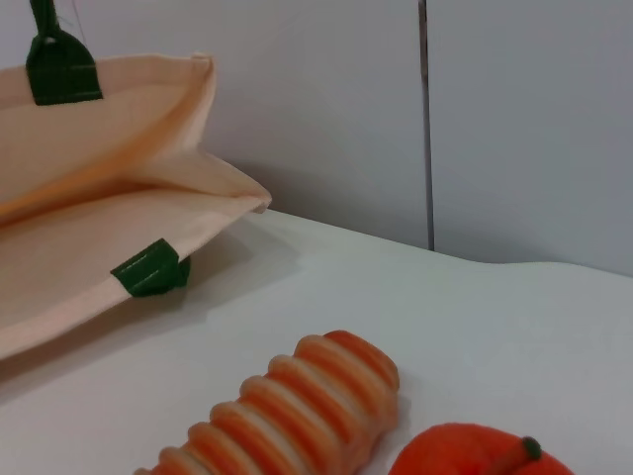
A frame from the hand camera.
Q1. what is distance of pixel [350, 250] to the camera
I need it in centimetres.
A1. 46.4

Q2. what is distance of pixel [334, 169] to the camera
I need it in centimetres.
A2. 49.9

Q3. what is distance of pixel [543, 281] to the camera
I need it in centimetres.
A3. 39.6

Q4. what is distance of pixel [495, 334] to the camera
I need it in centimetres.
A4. 35.6

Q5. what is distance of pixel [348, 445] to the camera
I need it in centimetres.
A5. 26.3

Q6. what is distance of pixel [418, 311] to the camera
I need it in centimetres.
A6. 38.5

